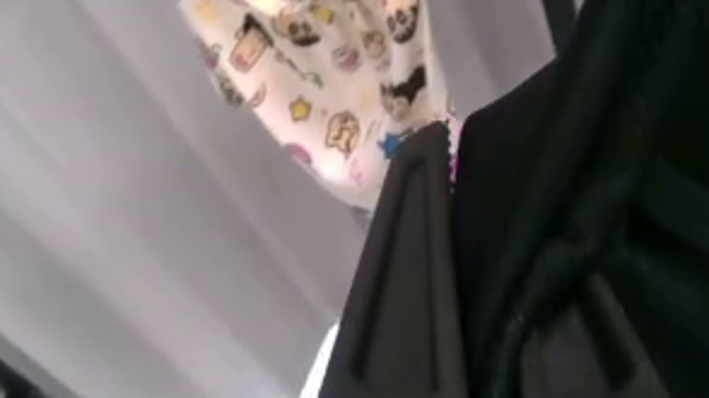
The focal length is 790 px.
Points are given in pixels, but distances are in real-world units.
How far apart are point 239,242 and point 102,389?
315mm

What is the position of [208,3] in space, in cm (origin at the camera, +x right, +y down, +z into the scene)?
(-13.4, -18.1, 72.8)

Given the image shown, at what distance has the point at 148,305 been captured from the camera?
126.8cm

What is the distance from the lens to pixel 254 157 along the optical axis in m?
1.270

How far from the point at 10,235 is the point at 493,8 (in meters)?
0.868

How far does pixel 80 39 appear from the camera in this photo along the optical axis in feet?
3.420

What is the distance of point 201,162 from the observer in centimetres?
122.0

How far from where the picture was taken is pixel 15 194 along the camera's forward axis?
3.549ft

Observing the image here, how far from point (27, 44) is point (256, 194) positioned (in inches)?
16.97

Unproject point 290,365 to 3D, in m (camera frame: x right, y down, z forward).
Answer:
(-0.117, 0.308, 1.481)

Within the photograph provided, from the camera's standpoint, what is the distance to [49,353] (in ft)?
3.950

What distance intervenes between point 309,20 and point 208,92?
1.627 feet

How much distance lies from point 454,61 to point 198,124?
1.546 feet

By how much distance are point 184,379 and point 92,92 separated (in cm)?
53.8

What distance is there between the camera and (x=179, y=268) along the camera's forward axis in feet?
4.167

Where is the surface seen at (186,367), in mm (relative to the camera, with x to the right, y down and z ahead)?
(-282, 285, 1356)

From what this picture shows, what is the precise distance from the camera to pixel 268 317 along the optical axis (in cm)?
140.8

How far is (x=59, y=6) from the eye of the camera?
1009 millimetres
